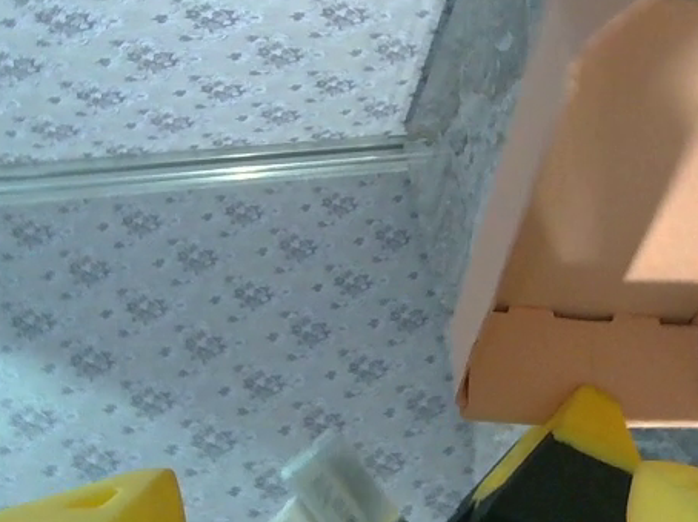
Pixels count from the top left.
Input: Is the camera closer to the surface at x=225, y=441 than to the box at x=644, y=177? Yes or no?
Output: no
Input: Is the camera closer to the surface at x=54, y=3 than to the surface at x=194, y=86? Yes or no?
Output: yes
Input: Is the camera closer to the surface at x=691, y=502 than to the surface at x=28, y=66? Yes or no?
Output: yes
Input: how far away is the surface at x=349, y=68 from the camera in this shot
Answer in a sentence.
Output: I'd say 691 millimetres.
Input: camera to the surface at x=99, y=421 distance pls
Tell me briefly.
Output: Looks like 711 millimetres.
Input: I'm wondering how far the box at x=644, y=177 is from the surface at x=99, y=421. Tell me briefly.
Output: Approximately 684 millimetres.
